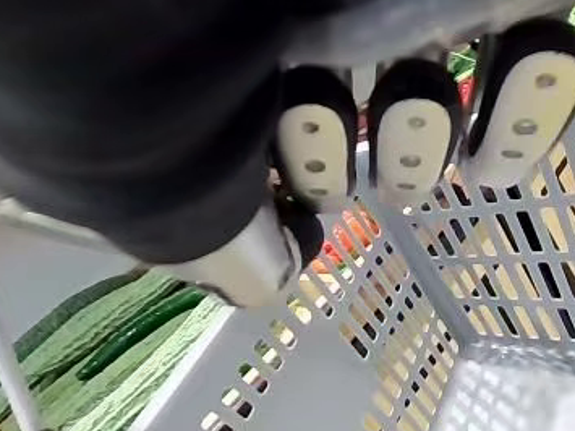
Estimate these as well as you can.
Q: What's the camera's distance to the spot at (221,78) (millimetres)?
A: Roughly 62 mm from the viewpoint.
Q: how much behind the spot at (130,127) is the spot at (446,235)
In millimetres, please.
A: 247 mm farther.
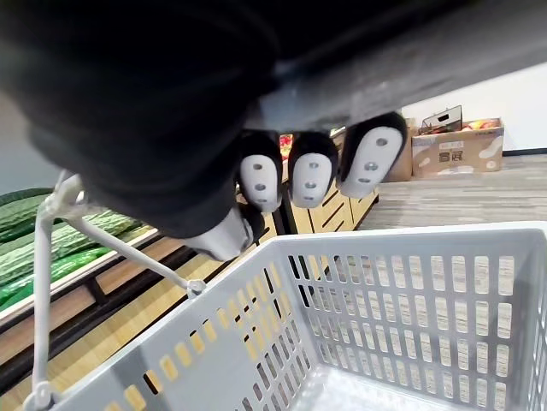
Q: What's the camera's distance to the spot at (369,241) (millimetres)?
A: Roughly 253 mm from the viewpoint.
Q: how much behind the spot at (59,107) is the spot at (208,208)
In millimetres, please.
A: 29 mm farther.
